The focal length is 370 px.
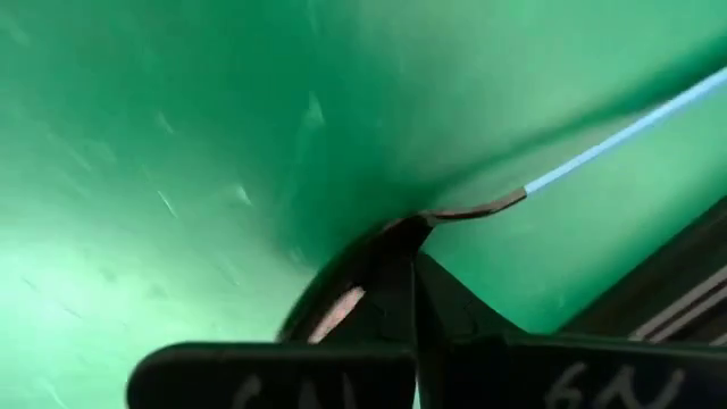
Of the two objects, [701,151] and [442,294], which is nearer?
[442,294]

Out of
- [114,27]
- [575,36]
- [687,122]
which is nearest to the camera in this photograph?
[114,27]

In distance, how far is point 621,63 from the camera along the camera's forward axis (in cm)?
9.5

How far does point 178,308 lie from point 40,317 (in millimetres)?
35

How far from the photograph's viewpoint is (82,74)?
7.1 centimetres

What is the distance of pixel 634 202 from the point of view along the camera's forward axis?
0.12 m

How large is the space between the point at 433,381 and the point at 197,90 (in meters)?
0.08

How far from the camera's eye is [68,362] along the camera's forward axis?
109mm

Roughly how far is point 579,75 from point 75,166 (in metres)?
0.12

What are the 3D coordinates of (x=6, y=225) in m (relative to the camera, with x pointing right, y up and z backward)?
(-0.083, -0.005, -0.083)

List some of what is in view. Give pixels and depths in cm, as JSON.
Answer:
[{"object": "teal-handled spoon", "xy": [619, 140], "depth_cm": 10.8}]

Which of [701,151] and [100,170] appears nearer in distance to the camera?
[100,170]

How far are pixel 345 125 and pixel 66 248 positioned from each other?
0.07 metres

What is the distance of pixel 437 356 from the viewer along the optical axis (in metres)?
0.07

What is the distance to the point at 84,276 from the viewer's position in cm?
9.4

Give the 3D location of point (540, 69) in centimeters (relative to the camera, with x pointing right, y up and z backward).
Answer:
(4.3, 3.4, -9.1)

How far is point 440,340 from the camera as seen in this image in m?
0.07

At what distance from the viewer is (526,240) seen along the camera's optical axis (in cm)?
12.2
